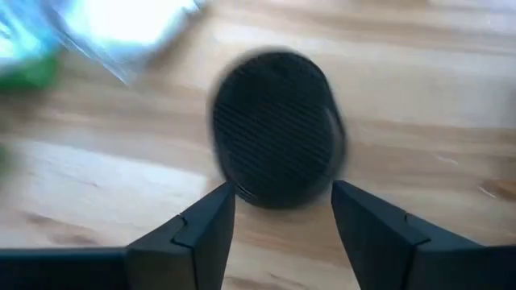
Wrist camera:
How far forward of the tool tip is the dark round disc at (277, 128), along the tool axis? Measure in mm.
About 59 mm
